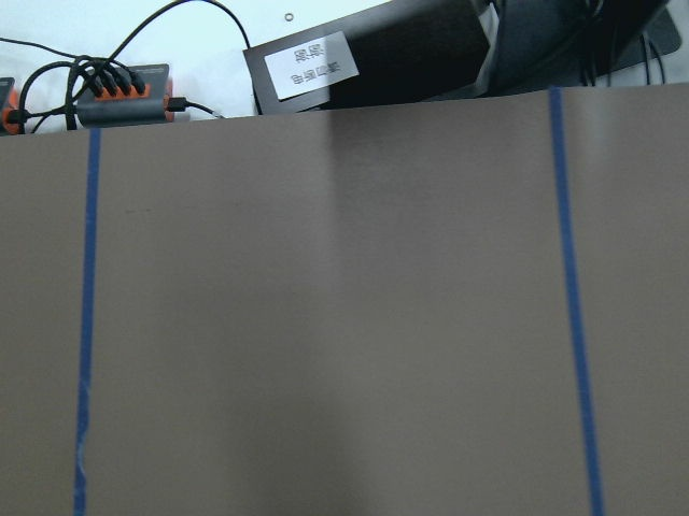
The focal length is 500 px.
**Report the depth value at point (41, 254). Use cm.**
42 centimetres

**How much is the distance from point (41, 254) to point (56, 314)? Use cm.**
5 centimetres

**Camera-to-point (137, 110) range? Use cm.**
52 centimetres

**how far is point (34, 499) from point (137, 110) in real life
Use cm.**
37 centimetres

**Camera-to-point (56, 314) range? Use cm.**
42 centimetres

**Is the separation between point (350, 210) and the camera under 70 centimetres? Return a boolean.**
true

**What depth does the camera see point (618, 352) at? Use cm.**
40 centimetres

